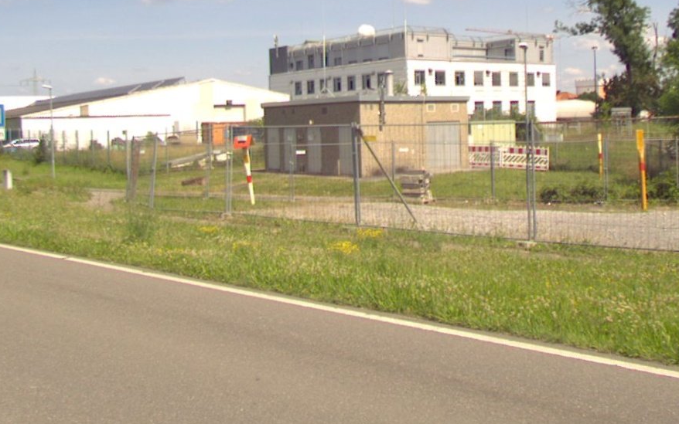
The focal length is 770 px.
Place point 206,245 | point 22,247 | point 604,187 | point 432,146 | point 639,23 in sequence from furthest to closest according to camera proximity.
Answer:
point 639,23, point 432,146, point 604,187, point 22,247, point 206,245

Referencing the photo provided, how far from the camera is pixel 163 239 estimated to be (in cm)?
1176

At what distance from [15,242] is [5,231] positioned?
74 cm

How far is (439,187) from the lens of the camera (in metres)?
27.8

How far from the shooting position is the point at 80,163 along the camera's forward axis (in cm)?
4520

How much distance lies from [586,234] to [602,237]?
0.94 ft

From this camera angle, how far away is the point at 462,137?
35295 millimetres

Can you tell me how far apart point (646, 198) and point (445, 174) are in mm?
11204

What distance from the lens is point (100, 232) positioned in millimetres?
11749

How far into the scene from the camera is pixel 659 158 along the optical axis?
2614cm

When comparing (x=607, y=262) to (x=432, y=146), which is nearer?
(x=607, y=262)

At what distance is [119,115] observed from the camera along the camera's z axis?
78062 mm

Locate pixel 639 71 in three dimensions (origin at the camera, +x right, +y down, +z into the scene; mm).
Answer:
(29516, -13398, 74200)

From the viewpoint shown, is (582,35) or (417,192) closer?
(417,192)

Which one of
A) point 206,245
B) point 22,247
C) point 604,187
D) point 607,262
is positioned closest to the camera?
point 607,262

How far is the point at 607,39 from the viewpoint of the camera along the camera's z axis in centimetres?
7610

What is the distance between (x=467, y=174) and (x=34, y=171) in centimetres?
3019

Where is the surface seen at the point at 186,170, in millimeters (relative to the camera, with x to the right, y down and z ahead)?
(-8100, -2221, 41312)

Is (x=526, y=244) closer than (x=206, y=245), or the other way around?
(x=206, y=245)

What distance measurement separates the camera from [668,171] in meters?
24.9

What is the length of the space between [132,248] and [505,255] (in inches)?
189

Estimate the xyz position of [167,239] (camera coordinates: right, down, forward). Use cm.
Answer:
(-243, 36, 1107)

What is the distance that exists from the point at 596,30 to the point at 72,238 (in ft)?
245
